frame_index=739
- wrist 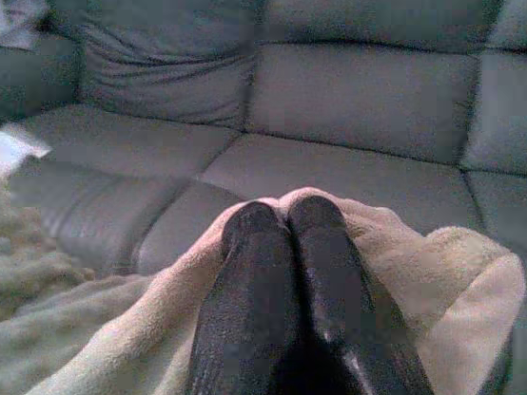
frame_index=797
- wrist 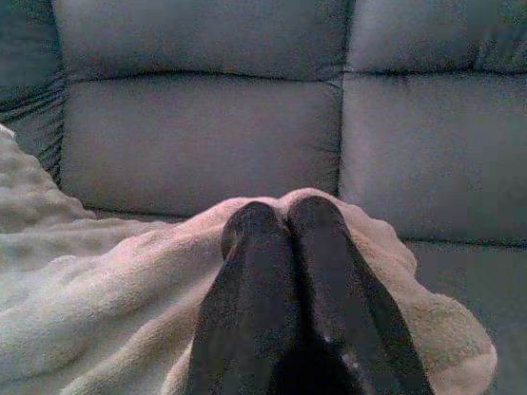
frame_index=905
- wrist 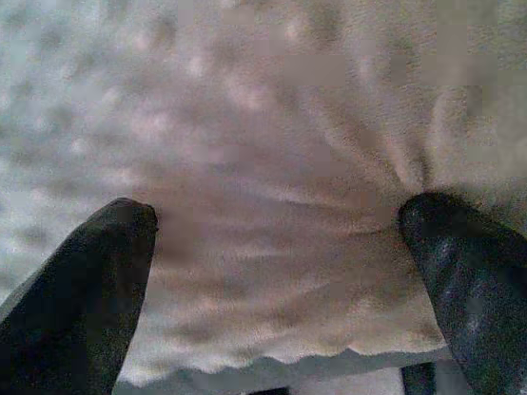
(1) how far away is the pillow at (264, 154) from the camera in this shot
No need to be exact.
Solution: It's 96 millimeters away.
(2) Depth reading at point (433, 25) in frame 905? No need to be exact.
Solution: I'd estimate 81 millimeters.
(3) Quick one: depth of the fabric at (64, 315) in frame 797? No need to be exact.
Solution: Close to 96 millimeters.
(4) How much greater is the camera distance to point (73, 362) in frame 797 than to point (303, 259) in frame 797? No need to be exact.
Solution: Looks like 21 millimeters.
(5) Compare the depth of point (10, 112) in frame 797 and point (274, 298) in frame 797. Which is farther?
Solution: Point (10, 112) in frame 797 lies farther out.
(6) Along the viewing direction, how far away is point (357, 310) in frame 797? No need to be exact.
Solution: Its depth is about 62 millimeters.
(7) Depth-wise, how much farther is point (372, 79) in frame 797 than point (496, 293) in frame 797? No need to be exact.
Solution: Estimated 111 millimeters.
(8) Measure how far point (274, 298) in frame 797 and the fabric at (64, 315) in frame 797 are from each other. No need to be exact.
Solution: I'd say 63 millimeters.
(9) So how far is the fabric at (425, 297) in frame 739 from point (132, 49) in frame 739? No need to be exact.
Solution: 1069 millimeters or so.
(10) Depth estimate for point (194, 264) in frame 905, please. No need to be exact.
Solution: The camera is 103 millimeters from point (194, 264) in frame 905.
